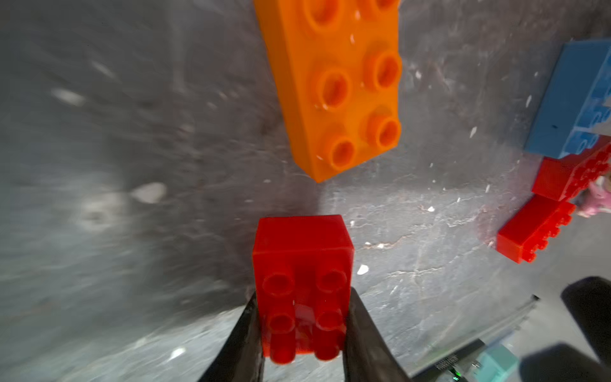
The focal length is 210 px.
Prompt: Determine which is closer to the fingertips between the small red brick at pixel 302,251 and the orange brick at pixel 333,83. Answer in a sentence.
Response: The small red brick is nearer.

